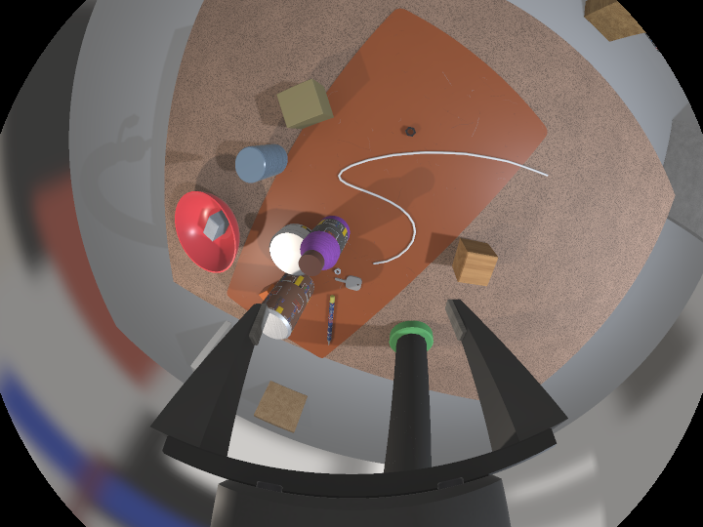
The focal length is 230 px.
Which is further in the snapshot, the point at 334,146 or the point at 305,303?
the point at 305,303

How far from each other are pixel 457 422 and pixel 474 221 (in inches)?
106.58

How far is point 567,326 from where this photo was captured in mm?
370

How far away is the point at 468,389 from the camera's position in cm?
52.6

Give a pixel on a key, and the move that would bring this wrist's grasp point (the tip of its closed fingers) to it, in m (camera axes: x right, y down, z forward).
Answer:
(351,282), offset (-0.001, 0.015, 0.315)

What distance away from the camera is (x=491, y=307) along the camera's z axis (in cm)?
38.8

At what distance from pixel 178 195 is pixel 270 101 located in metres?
0.30

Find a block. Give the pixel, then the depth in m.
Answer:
(305, 104), 0.238 m

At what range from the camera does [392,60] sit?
228 millimetres

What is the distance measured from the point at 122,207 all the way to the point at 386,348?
2.62 m

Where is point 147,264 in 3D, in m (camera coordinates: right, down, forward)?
(-2.062, 0.015, 1.727)

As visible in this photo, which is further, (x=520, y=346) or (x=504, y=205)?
(x=520, y=346)

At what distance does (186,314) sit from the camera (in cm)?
193.1

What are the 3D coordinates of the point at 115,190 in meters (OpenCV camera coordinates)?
(-2.331, -0.719, 1.370)

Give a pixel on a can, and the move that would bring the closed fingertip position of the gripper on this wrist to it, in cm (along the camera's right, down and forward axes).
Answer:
(288, 248), offset (-10.3, -4.3, 26.8)

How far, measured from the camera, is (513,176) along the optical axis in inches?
10.65

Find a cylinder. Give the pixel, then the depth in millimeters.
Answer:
[260, 162], 267 millimeters

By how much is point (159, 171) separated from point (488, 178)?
6.271 feet

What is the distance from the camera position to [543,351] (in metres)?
0.42

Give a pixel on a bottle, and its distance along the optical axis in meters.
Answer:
(323, 245), 0.287 meters

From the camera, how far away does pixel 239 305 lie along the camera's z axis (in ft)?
1.70

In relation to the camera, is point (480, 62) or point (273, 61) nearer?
point (480, 62)
